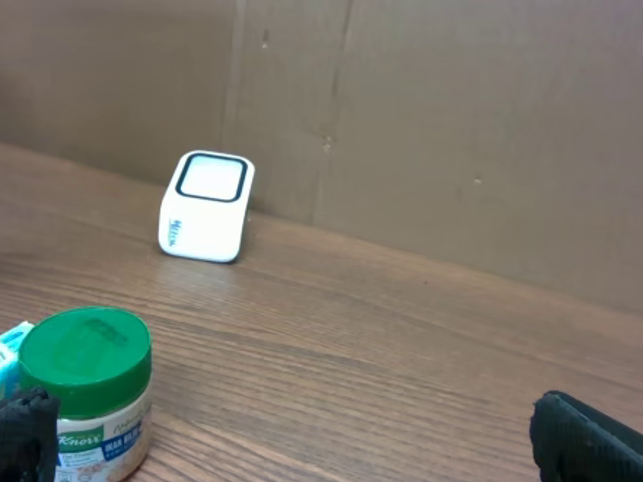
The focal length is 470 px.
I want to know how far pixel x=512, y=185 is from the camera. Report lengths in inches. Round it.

23 inches

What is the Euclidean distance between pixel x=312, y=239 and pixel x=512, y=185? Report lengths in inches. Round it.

10 inches

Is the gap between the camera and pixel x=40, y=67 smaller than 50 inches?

Yes

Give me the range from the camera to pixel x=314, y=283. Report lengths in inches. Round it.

20 inches

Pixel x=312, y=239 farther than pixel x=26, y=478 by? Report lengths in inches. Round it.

21 inches

